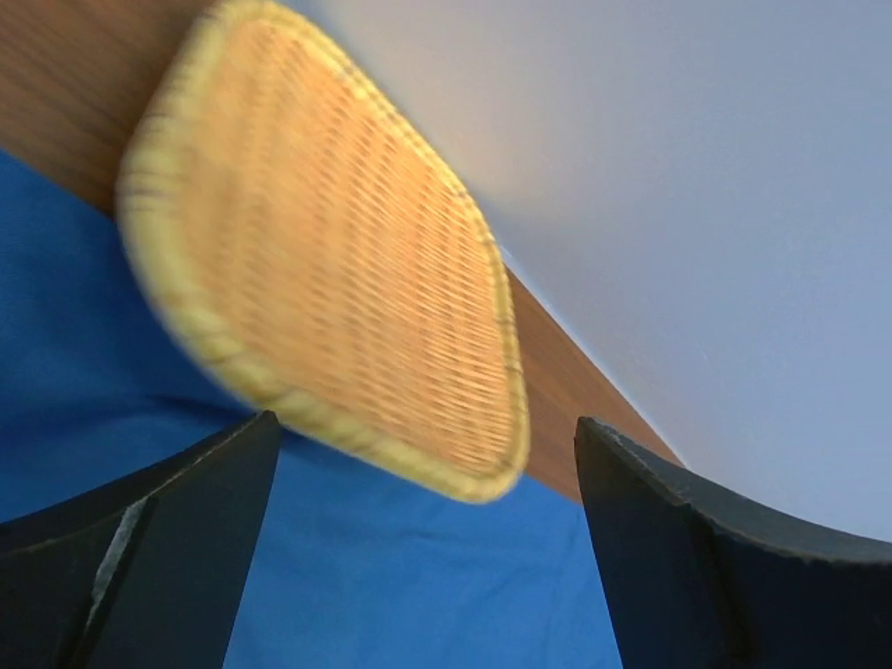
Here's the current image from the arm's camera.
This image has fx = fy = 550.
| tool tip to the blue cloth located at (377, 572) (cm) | 14.5 |
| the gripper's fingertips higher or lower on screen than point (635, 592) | higher |
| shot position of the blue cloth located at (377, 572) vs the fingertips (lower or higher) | lower |
